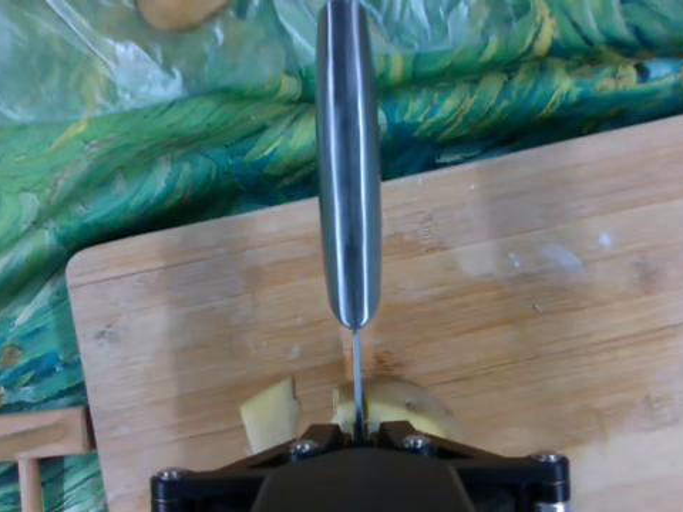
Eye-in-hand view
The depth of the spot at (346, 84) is 15.6 cm.
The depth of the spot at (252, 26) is 32.3 cm.
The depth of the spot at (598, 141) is 29.2 cm.
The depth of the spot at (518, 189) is 29.4 cm.
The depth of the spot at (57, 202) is 31.8 cm.
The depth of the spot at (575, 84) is 28.8 cm.
